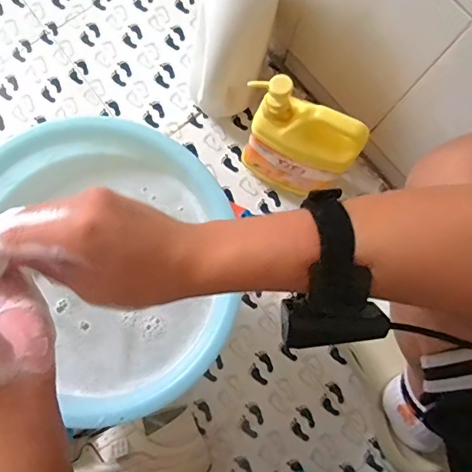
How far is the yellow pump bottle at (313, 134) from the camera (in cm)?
71.5
